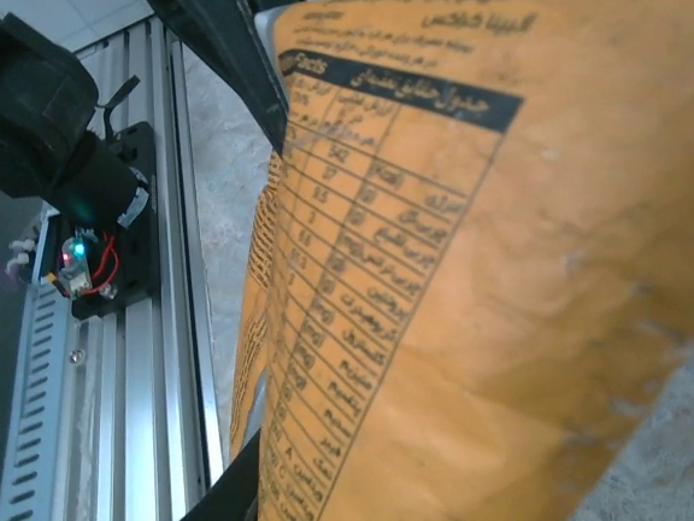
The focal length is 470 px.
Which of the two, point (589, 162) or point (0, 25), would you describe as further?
point (0, 25)

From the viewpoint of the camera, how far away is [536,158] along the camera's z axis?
0.044 meters

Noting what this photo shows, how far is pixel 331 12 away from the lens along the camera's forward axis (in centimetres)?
6.2

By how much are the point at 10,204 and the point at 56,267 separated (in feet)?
0.427

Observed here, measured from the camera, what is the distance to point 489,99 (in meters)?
0.046

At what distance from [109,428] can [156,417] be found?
0.113 feet

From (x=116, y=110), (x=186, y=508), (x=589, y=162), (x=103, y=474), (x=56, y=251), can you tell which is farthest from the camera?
(x=116, y=110)

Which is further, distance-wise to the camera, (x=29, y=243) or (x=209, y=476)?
(x=29, y=243)

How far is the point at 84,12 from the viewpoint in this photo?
0.553 meters

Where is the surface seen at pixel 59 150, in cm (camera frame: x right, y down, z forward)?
(-18.2, -7.0, 29.4)

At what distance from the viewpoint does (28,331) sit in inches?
14.13

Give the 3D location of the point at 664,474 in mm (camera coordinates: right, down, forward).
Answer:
(139, 94, 206)

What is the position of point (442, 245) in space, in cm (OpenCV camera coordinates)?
(1.0, -0.2, 4.9)

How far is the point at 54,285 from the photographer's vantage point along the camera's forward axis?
0.350 m

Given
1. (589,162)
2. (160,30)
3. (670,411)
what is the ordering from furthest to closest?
1. (160,30)
2. (670,411)
3. (589,162)

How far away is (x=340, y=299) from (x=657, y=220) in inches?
1.31

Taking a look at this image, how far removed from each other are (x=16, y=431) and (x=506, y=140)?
0.382 metres

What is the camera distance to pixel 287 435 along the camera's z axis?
2.47 inches

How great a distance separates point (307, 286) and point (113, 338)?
319mm

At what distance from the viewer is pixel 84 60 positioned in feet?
1.878

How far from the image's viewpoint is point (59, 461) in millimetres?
292

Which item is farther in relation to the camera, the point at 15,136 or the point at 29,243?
the point at 29,243

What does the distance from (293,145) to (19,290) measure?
422mm
